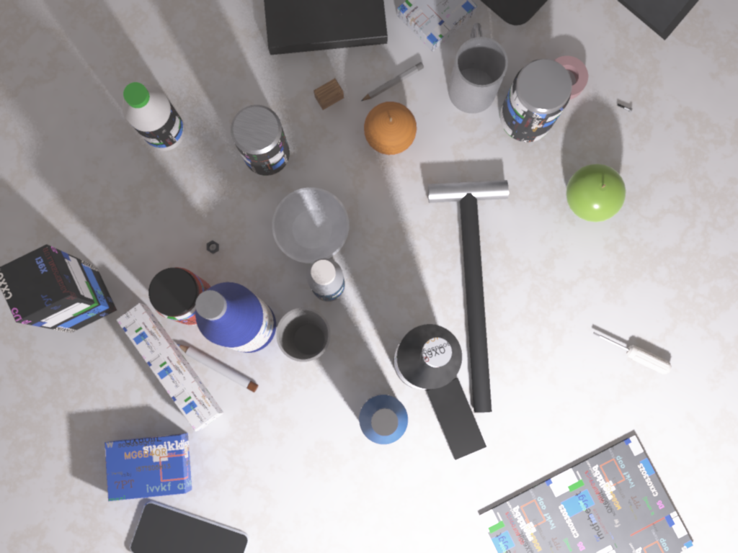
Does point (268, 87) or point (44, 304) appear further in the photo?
point (268, 87)

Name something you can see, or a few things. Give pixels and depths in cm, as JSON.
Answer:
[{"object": "block", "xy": [329, 93], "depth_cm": 123.0}, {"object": "bottle", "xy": [235, 317], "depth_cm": 99.0}]

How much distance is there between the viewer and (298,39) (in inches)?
49.03

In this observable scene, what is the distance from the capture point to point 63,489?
3.914 ft

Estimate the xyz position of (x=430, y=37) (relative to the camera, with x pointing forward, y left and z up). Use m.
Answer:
(1.244, -0.087, 0.337)

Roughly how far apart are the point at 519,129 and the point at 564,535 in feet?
1.802

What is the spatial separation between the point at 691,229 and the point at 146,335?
2.511ft

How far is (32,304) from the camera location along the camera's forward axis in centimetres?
103.1

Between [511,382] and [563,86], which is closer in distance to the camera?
[563,86]

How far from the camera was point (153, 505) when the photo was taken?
1.182 meters

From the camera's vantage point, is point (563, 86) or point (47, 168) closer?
point (563, 86)

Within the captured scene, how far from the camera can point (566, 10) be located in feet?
4.197

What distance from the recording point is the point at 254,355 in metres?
1.216

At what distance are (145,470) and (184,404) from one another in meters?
0.098

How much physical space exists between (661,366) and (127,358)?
0.730 metres

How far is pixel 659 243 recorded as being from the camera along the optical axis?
4.052ft

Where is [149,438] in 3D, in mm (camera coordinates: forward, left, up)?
(1157, 288, -213)

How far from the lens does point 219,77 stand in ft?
4.157
